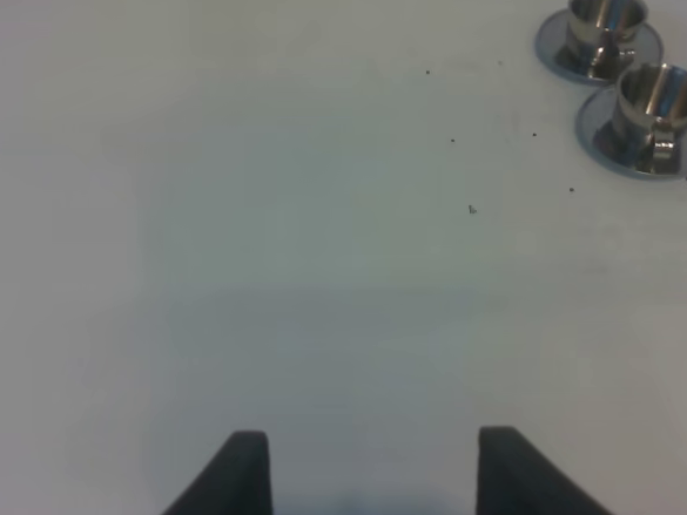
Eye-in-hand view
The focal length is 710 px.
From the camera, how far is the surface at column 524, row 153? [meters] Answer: ~0.532 meters
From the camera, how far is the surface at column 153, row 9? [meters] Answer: ~0.670 meters
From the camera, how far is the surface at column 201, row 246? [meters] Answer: ~0.482 meters
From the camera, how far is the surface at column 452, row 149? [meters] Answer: ~0.537 meters
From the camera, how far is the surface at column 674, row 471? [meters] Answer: ~0.374 meters
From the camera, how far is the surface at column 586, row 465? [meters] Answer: ~0.376 meters
